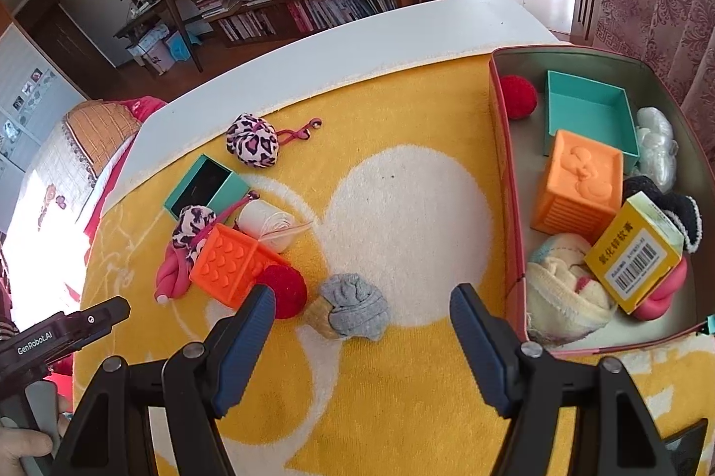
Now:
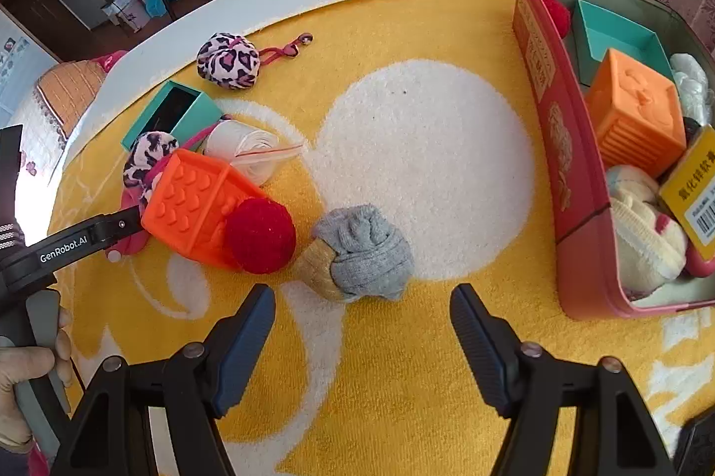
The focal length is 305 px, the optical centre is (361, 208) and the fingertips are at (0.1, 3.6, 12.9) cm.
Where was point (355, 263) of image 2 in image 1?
[345, 313]
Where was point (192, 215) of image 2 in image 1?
[230, 276]
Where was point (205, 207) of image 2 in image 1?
[241, 270]
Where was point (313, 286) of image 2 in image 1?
[317, 329]
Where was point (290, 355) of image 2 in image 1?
[301, 379]
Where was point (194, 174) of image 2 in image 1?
[231, 245]
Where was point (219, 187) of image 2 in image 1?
[251, 257]
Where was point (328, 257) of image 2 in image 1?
[327, 309]
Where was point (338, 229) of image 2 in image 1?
[334, 290]
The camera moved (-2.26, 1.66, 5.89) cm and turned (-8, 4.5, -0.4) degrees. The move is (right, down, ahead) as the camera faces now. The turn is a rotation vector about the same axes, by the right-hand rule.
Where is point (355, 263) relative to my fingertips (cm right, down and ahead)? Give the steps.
In image 1: (345, 313)
Lens distortion: small
Corrected for the turn = (345, 313) rotated by (8, -4.5, 0.4) degrees = (321, 268)
Shift in x = 321 - 355 = -34 px
Pixels from centre = 321 - 361 = -40 px
Depth = (focal length * move right - pixels from centre * move ahead) / shift = (305 * (-2.26) - (-40) * 5.89) / (-34) = (-689.3 - (-235.6)) / (-34) = -453.7 / (-34) = 13.3 cm
Right of the camera = (x - centre x) * depth / focal length = (355 - 361) * 13.3 / 305 = -0.3 cm
Down from the camera = (y - centre y) * depth / focal length = (263 - 208) * 13.3 / 305 = 2.4 cm
From the fingertips = (right, down, depth) - fingertips = (-0.3, 2.4, 13.3) - (0.1, 3.6, 12.9) = (-0.4, -1.2, 0.4) cm
Between the fingers? maybe
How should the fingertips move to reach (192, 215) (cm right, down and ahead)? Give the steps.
In image 1: (230, 276)
Lens distortion: too large to triangulate
Depth by eye ~ 14.2 cm
Right of the camera ~ -8.8 cm
Down from the camera ~ 0.4 cm
From the fingertips = (right, down, depth) - fingertips = (-8.8, 0.4, 14.2) - (0.1, 3.6, 12.9) = (-8.9, -3.2, 1.3) cm
Between the fingers? no
